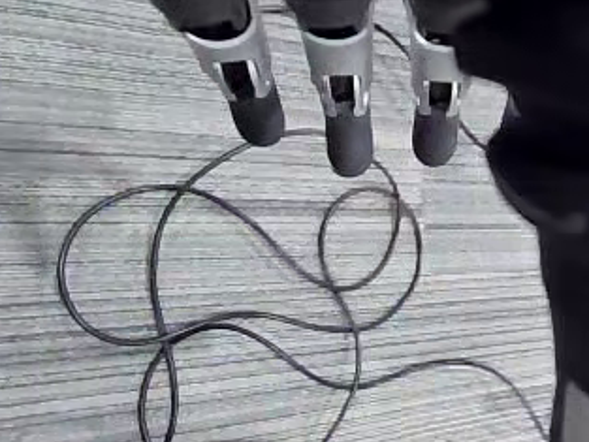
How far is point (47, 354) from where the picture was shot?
58.3 cm

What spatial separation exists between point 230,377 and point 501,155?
0.58 m

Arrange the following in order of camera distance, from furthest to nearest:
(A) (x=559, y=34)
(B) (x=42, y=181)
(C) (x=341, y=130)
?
(B) (x=42, y=181), (C) (x=341, y=130), (A) (x=559, y=34)

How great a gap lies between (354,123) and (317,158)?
1.529ft

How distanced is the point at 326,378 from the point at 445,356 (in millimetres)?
158

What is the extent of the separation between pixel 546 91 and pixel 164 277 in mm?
571

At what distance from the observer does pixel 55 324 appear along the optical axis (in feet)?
1.92

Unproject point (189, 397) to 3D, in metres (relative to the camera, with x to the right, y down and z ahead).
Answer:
(-0.103, 0.181, 0.616)

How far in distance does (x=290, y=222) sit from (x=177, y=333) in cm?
15.9

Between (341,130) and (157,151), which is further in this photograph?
(157,151)

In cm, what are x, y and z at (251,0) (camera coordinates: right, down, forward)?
(-0.9, -4.7, 12.8)

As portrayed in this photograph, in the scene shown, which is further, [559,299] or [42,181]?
[42,181]

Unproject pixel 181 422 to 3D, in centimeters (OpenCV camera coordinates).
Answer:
(-11.0, 20.5, 61.5)

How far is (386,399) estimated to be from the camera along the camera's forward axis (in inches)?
26.68

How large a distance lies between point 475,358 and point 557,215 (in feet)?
2.30

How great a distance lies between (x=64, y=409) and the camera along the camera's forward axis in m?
0.59

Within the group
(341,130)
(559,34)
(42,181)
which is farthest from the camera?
(42,181)

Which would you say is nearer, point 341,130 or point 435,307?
point 341,130

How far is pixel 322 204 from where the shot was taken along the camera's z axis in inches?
25.57

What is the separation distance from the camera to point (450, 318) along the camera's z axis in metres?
0.70

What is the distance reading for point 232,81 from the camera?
0.540ft

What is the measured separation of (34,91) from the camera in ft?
1.89

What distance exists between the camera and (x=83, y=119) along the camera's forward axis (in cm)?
58.6
